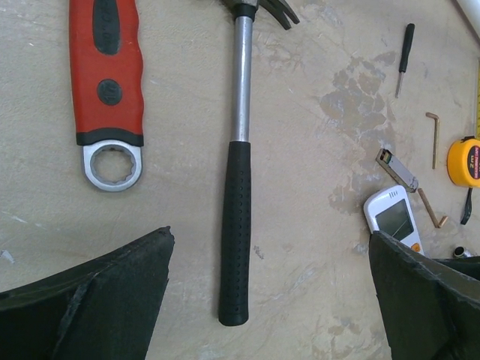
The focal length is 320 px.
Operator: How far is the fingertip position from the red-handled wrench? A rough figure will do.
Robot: About 13 centimeters.
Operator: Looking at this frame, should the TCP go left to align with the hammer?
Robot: Yes.
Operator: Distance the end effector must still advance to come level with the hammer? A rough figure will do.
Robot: About 5 centimeters.
